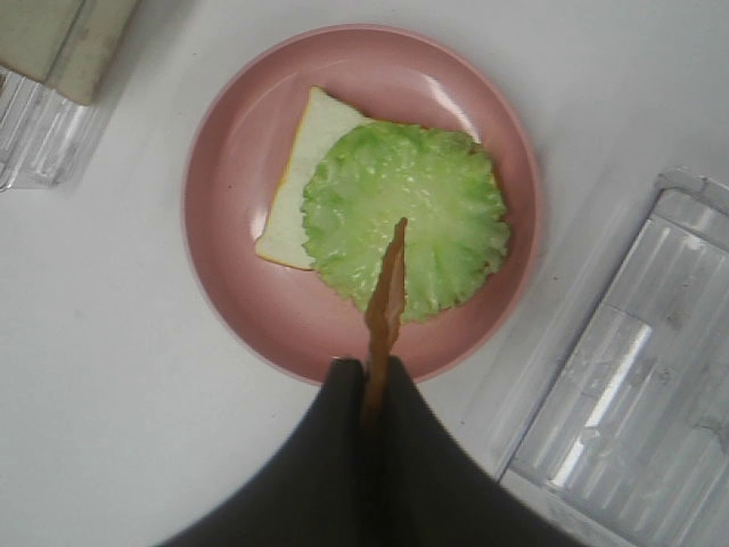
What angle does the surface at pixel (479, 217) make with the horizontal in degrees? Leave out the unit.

5

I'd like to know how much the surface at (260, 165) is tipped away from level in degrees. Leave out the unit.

6

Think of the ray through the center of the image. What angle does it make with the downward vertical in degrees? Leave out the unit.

8

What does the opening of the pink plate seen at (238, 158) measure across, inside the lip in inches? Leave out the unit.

8

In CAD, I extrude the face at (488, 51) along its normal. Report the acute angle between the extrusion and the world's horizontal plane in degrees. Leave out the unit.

90

